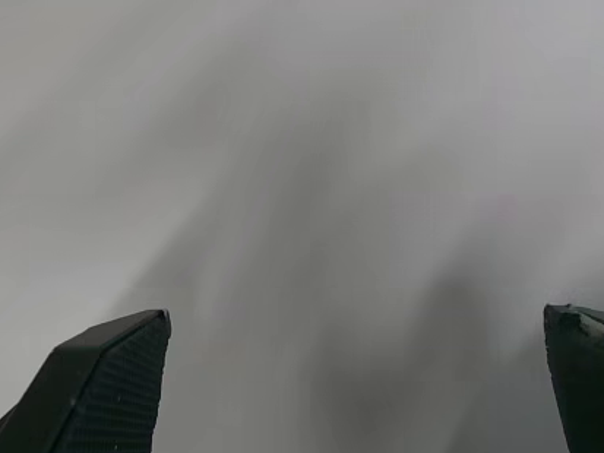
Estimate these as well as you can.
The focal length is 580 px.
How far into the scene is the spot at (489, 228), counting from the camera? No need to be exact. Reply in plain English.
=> The distance from the camera to the spot at (489, 228) comes out to 152 millimetres.
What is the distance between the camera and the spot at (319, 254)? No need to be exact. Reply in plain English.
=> From the lens, the spot at (319, 254) is about 147 millimetres away.
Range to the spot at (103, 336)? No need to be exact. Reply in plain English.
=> The depth of the spot at (103, 336) is 80 millimetres.
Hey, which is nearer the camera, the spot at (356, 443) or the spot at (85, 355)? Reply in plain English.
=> From the camera's viewpoint, the closer of the spot at (356, 443) and the spot at (85, 355) is the spot at (85, 355).
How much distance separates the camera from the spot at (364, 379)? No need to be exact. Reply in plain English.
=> From where the picture was taken, the spot at (364, 379) is about 134 millimetres away.
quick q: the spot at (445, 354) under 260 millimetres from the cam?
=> yep
